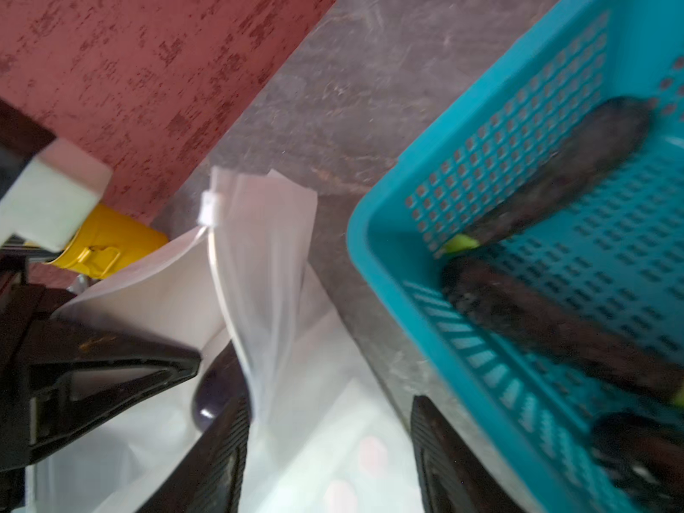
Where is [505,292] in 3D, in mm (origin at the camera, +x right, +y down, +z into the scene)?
(108, 22, 198)

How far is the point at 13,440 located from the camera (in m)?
0.117

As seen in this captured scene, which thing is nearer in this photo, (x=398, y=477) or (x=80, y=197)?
(x=80, y=197)

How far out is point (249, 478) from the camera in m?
0.265

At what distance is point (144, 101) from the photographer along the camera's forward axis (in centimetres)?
43.3

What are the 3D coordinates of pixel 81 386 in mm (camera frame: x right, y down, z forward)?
(-136, 63, 143)

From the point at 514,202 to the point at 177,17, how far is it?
50.4 centimetres

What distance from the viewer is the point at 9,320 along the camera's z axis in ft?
0.377

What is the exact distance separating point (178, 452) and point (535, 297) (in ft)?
0.877

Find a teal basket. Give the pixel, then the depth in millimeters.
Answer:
[381,266], 170 millimeters

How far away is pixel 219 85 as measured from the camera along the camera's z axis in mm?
490

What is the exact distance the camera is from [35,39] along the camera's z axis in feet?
1.078

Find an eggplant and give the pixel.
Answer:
(212, 396)

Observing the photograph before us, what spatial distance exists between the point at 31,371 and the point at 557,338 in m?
0.269

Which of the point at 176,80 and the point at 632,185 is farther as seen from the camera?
the point at 176,80

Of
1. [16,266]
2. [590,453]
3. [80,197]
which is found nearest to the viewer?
[80,197]

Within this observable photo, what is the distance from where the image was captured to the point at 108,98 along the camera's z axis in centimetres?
40.3

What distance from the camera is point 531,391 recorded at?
203 mm

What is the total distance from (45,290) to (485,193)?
282 millimetres
